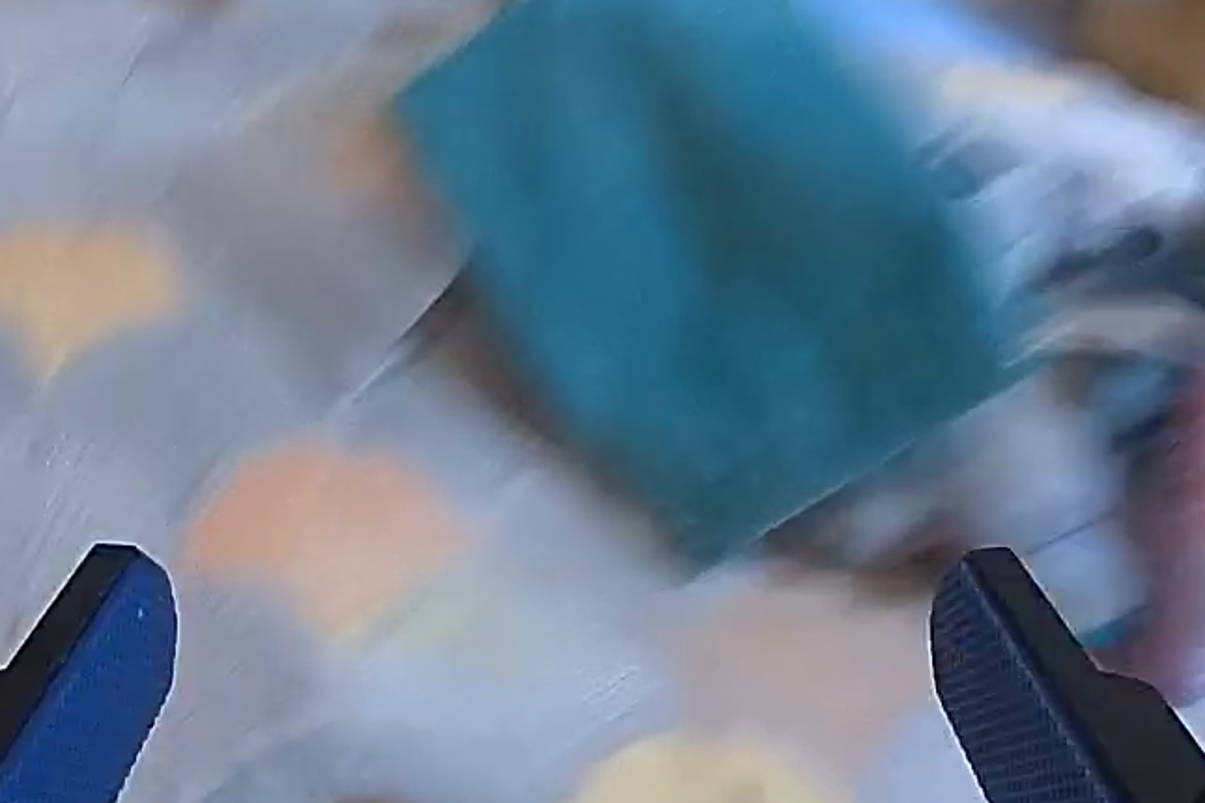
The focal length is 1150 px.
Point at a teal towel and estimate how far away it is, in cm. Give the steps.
Location: (725, 273)
Endpoints: (510, 350), (890, 116)
Size in pixels = sqrt((890 - 510)^2 + (350 - 116)^2) = 446 px
Physical size: about 9.2 cm
Depth = focal length * physical size / size in pixels = 1150 * 9.2 / 446 = 23.7 cm
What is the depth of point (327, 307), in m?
0.267
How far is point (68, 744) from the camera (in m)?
0.084
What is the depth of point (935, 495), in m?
0.219
